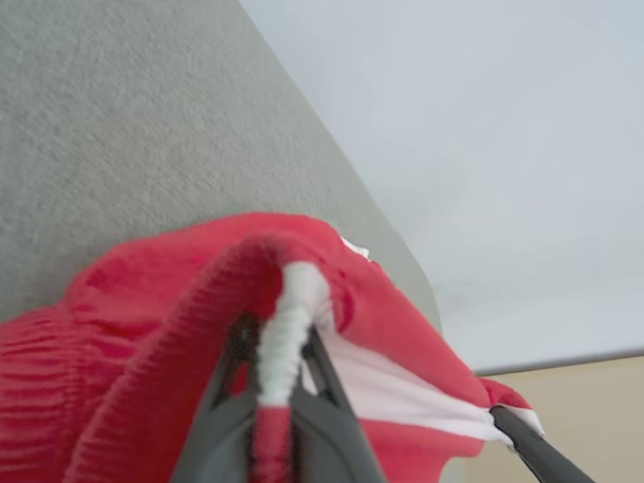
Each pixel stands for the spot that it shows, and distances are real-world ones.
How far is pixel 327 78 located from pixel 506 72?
0.674 feet

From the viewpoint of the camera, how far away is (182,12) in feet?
0.803

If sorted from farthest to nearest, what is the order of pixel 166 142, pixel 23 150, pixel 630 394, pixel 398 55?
1. pixel 630 394
2. pixel 398 55
3. pixel 166 142
4. pixel 23 150

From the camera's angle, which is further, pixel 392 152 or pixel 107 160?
pixel 392 152

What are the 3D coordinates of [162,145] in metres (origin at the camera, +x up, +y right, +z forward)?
(0.037, -0.061, 0.197)

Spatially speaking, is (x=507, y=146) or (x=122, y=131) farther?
(x=507, y=146)

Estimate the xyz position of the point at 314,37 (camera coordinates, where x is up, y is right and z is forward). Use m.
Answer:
(0.224, -0.009, 0.581)

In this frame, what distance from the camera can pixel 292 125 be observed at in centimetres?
33.9

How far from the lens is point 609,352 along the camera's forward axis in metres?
1.347

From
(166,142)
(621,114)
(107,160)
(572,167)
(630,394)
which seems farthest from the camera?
(630,394)

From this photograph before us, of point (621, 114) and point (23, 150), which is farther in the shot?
point (621, 114)

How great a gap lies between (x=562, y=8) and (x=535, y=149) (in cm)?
22.0

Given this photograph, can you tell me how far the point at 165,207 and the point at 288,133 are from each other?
15.2 cm

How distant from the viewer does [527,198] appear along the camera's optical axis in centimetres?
84.1

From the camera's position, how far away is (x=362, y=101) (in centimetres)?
66.4

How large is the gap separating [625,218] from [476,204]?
0.247m

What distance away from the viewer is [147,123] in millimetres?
192

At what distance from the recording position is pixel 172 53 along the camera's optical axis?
22.2 centimetres

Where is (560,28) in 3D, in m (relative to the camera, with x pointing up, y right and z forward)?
(0.227, 0.252, 0.588)

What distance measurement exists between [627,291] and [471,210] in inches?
17.77

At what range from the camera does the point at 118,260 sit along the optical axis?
0.145 metres

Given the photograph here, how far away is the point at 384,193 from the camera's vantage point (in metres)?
0.820

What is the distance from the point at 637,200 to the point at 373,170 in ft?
1.357
